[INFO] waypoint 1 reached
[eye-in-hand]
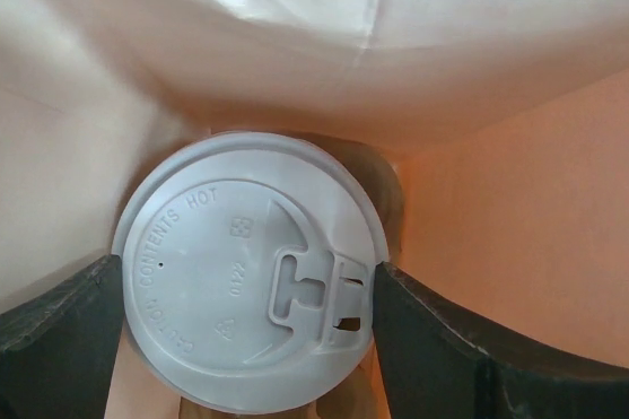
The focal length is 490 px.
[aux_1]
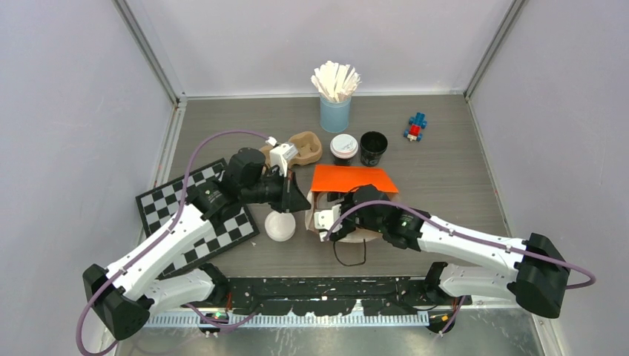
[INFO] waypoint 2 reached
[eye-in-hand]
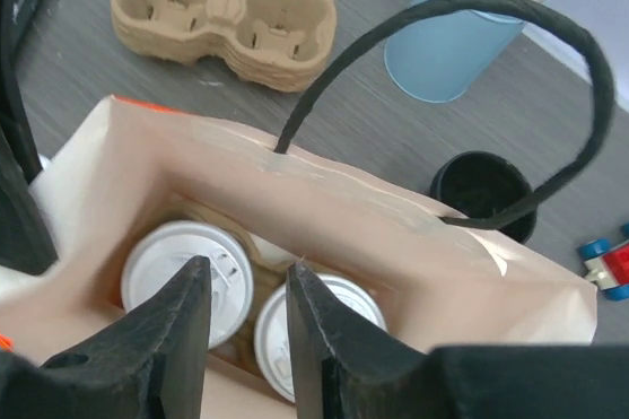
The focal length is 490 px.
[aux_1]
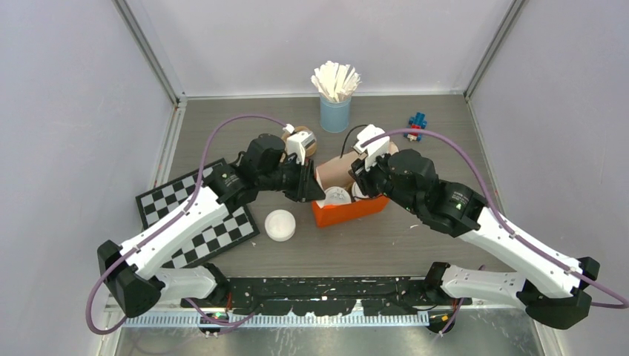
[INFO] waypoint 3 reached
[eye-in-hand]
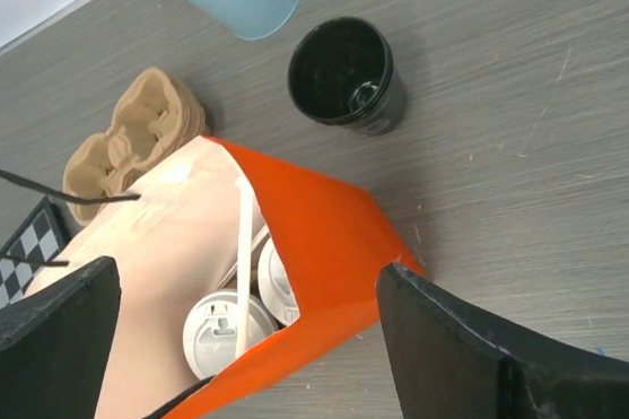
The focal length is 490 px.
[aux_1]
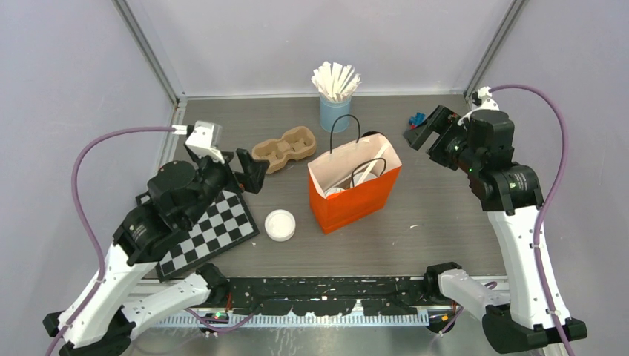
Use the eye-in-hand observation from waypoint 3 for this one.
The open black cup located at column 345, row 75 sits 356 mm from the gripper's fingertips.
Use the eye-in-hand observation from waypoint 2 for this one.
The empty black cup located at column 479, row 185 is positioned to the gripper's right.
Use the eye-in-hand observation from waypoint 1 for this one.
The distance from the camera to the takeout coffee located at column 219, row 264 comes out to 143 mm.
